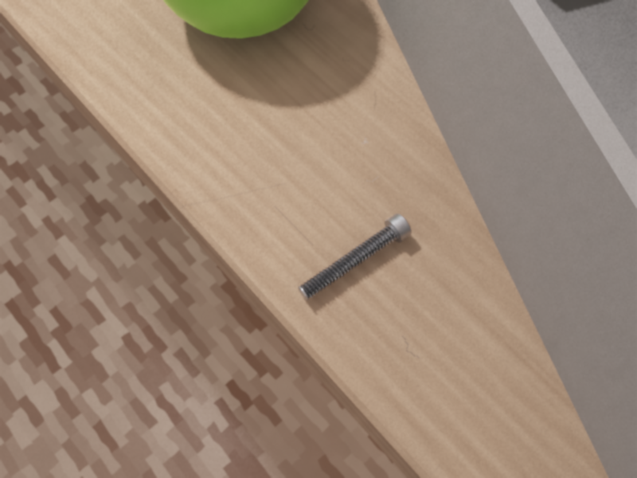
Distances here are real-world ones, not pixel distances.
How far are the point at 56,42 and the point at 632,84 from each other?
23.6 cm

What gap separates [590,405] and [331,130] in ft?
0.43

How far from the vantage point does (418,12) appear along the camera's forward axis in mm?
212

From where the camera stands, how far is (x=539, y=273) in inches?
7.06

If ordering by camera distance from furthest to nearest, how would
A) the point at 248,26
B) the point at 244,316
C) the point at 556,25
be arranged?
the point at 244,316 > the point at 556,25 > the point at 248,26

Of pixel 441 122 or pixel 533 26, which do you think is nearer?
pixel 533 26

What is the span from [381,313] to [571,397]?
0.06m

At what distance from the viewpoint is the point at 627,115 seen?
0.22 m

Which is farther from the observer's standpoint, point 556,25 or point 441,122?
point 556,25

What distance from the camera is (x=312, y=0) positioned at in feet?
0.83

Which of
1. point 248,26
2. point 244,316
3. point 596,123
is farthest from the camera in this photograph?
point 244,316

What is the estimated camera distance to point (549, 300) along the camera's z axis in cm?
17.8

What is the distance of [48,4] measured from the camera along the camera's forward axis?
253 mm

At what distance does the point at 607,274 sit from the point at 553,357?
0.167 ft

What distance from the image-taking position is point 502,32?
0.16 meters

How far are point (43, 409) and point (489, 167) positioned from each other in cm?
86.5

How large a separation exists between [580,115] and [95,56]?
0.19 meters

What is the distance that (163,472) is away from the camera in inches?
32.63

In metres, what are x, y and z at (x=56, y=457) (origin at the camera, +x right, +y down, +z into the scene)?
(-0.377, 0.315, 0.838)

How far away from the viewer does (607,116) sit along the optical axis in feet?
0.45

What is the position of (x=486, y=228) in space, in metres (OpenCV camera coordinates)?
(0.060, -0.004, 0.208)

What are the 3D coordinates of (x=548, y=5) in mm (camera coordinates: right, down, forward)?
(98, -99, 247)

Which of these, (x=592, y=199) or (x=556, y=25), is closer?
(x=592, y=199)
